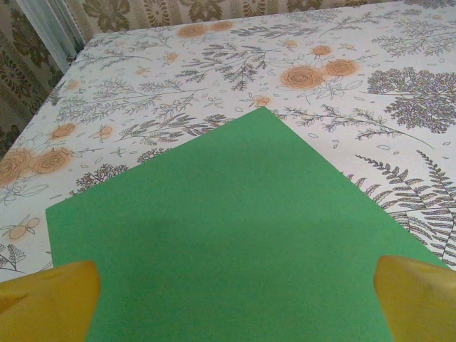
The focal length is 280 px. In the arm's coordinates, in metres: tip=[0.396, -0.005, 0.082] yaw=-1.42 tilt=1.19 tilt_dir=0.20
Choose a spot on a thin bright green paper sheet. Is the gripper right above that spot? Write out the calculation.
Thin bright green paper sheet: at (235, 238)
Where the gripper would land: (249, 323)
Gap right in the image: about -0.006 m
Gap up in the image: about 0.048 m
Image right, in the arm's axes = (cos(yaw), sin(yaw)) = (cos(-1.42), sin(-1.42)) = (0.150, -0.989)
Image up, in the arm's axes = (-sin(yaw), cos(yaw)) = (0.989, 0.150)
Move = gap right * image right + gap up * image up = -0.006 * (0.150, -0.989) + 0.048 * (0.989, 0.150) = (0.047, 0.013) m
New position = tip + move = (0.396, -0.005) + (0.047, 0.013) = (0.443, 0.008) m
Length of the move = sqrt(0.047^2 + 0.013^2) = 0.049 m
Lined up (within 0.02 m)? 0.049 >= 0.02, so no
